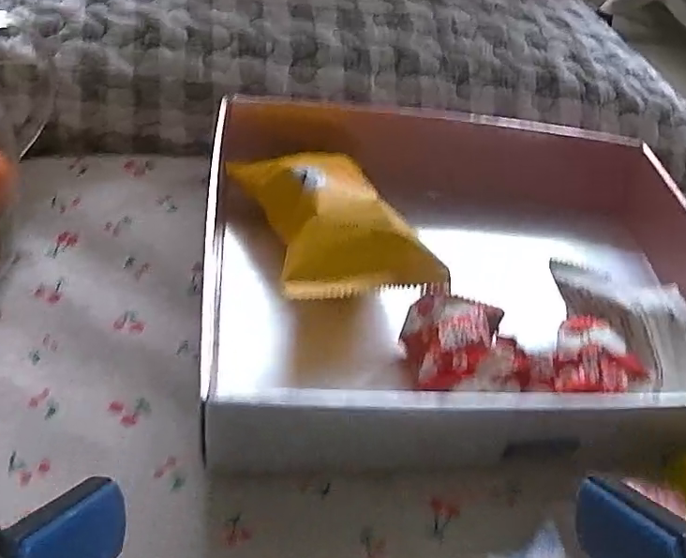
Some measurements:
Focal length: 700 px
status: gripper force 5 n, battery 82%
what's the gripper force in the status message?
5 n
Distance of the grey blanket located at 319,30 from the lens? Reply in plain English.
Maybe 398mm.
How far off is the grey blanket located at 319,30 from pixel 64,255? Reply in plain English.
They're about 198mm apart.
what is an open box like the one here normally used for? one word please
storage
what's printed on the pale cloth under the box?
small red cherries or flowers
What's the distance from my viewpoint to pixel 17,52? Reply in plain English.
Pixel 17,52 sits about 348mm away.
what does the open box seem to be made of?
probably cardboard
